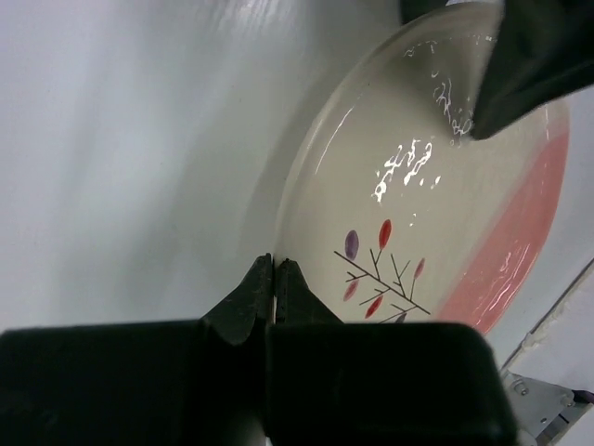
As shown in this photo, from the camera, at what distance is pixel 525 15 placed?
93 millimetres

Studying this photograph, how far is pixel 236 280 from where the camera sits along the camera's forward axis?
0.775ft

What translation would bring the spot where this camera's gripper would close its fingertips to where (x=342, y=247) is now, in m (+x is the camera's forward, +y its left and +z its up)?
(0.032, -0.028, 0.007)

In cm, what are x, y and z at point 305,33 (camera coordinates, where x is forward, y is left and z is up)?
(18.4, -0.3, 9.6)

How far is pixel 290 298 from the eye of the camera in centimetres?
9.9

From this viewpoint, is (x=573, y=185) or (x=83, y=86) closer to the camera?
(x=83, y=86)

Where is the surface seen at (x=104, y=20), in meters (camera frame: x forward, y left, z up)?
(0.168, 0.092, 0.095)

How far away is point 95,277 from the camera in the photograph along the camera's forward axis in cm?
22.0

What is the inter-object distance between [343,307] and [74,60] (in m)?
0.181

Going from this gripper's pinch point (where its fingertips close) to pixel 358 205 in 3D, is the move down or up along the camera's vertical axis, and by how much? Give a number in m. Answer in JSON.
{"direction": "up", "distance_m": 0.027}

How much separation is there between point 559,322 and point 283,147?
26.9 cm

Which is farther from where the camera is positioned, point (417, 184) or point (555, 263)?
point (555, 263)

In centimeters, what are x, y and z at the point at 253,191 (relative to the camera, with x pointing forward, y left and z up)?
(21.4, 2.7, 1.9)

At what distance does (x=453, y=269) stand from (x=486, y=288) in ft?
0.134

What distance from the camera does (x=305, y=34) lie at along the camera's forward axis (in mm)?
184

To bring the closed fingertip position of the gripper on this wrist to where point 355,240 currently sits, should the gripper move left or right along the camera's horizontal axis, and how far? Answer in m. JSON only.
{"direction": "right", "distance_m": 0.035}

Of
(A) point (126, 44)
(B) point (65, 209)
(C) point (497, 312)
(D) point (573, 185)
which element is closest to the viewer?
(A) point (126, 44)

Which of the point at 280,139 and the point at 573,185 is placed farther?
the point at 573,185

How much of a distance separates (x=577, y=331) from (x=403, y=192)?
0.238 m

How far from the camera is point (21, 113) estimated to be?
0.586ft

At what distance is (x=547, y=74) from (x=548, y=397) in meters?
0.302

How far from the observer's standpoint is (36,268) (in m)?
0.212

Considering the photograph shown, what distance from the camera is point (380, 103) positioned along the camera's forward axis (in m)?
0.165

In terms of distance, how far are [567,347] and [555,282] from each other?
75 mm

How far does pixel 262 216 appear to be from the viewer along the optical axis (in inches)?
8.70

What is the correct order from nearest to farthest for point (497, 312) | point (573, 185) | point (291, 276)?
1. point (291, 276)
2. point (573, 185)
3. point (497, 312)

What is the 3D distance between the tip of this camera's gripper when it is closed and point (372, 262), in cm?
6.4
